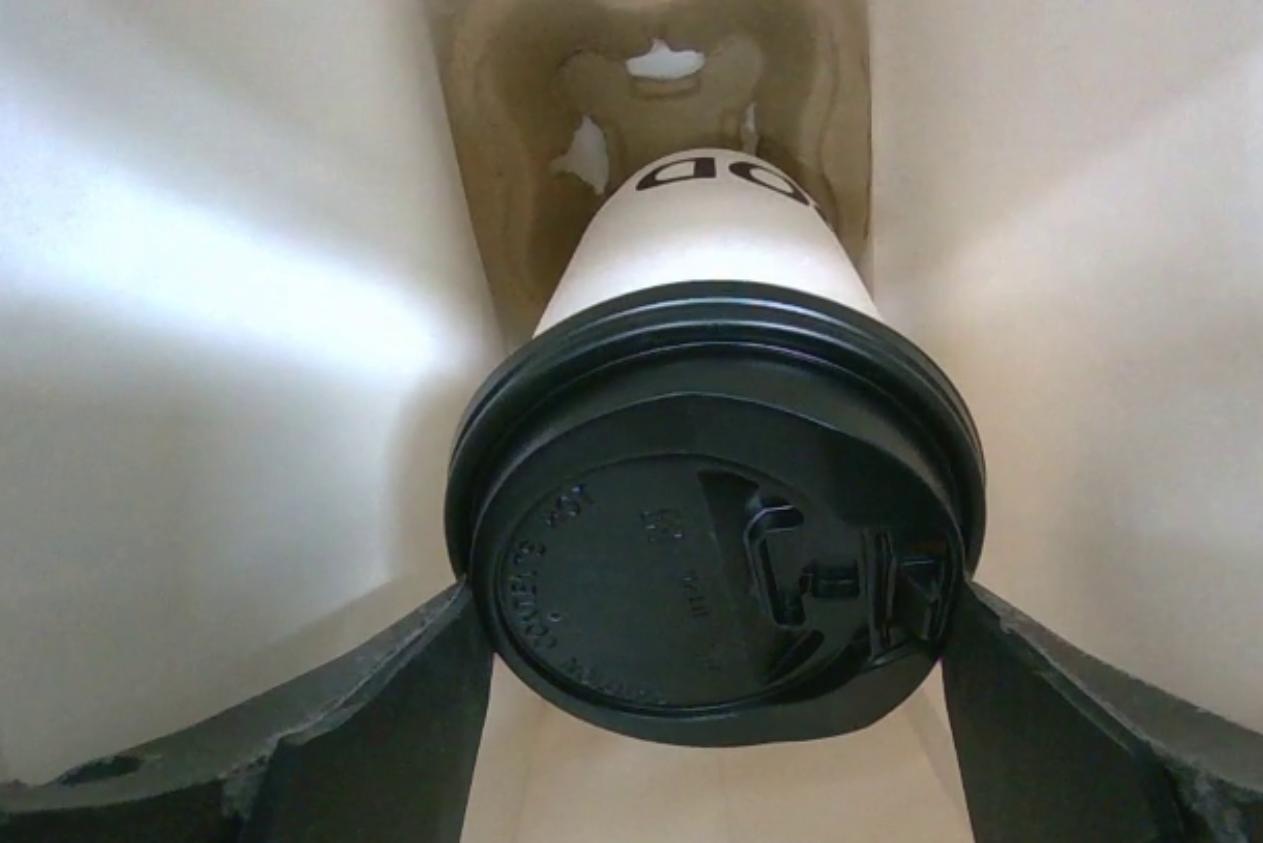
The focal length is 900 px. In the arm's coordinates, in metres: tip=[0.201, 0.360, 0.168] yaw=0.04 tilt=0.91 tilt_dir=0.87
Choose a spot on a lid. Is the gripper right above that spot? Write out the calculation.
Lid: pixel (715, 508)
Going straight down, the gripper lands at: (717, 600)
Gap right in the picture ≈ -0.014 m
Gap up in the picture ≈ 0.022 m
Picture right, in the arm's axes = (cos(yaw), sin(yaw)) = (cos(0.04), sin(0.04)) = (0.999, 0.040)
Picture up, in the arm's axes = (-sin(yaw), cos(yaw)) = (-0.040, 0.999)
Move = gap right × picture right + gap up × picture up = -0.014 × (0.999, 0.040) + 0.022 × (-0.040, 0.999) = (-0.015, 0.021) m
Goal = tip + move = (0.201, 0.360) + (-0.015, 0.021) = (0.186, 0.381) m
Distance to move = √((-0.015)² + 0.021²) = 0.026 m
Lined up (within 0.02 m)? 0.026 ≥ 0.02, so no
